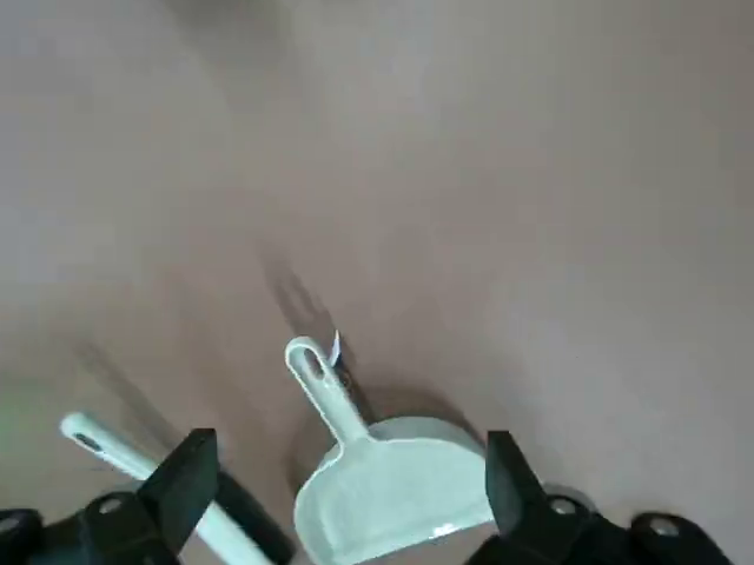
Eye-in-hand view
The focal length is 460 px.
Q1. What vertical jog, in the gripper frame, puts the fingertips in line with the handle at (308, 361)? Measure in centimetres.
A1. down by 4.7 centimetres

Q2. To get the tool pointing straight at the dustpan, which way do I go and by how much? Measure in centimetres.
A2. right by 2.5 centimetres; down by 20.9 centimetres

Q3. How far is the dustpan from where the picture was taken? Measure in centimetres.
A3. around 50.3 centimetres

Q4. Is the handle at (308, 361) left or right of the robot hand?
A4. left

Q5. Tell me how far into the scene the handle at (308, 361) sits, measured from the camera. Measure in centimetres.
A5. around 41.0 centimetres

